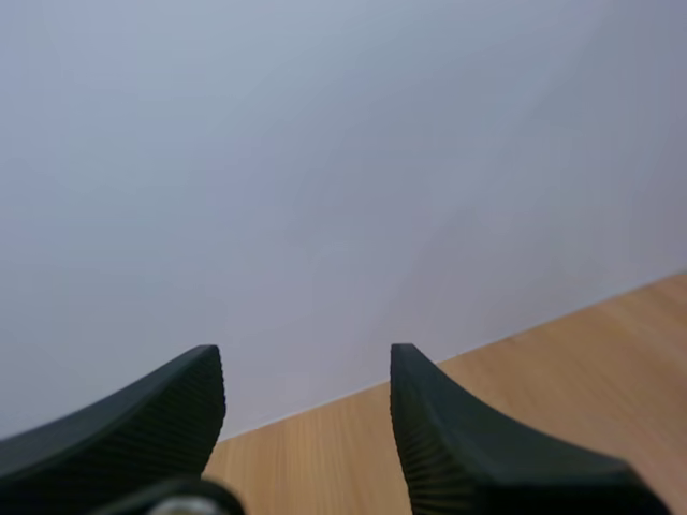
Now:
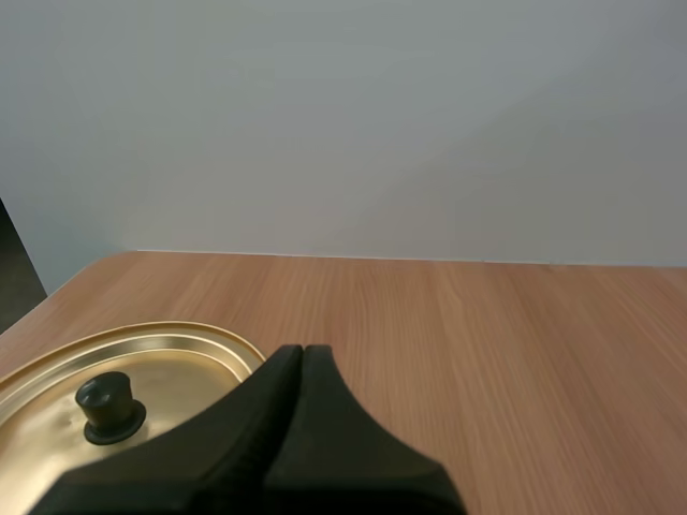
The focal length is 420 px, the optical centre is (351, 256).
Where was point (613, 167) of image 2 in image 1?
[597, 211]
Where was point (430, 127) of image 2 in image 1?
[422, 240]
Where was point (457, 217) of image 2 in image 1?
[472, 296]
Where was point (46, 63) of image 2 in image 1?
[79, 311]
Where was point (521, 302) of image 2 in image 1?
[556, 363]
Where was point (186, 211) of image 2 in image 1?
[236, 372]
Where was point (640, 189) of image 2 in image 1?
[628, 218]
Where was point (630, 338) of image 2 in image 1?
[666, 376]
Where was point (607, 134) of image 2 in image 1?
[582, 189]
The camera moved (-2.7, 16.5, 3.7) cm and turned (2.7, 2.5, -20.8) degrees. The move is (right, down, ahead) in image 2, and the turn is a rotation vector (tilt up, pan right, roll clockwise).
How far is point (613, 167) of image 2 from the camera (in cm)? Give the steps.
In image 1: (597, 211)
Lens distortion: small
Corrected for the turn = (597, 211) rotated by (-2.7, -2.5, 20.8) degrees = (570, 316)
Parallax in y = 316 - 167 = 149 px
Pixels from centre = 316 - 256 = 60 px
Depth = (focal length * move down - pixels from centre * move ahead) / parallax = (420 * 16.5 - 60 * 3.7) / 149 = (6930 - 222) / 149 = 6708 / 149 = 45.0 cm
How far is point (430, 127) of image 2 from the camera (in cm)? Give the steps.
In image 1: (422, 240)
Lens distortion: small
Corrected for the turn = (422, 240) rotated by (-2.7, -2.5, 20.8) degrees = (401, 282)
Parallax in y = 282 - 127 = 155 px
Pixels from centre = 282 - 256 = 26 px
Depth = (focal length * move down - pixels from centre * move ahead) / parallax = (420 * 16.5 - 26 * 3.7) / 155 = (6930 - 96.2) / 155 = 6833.8 / 155 = 44.1 cm
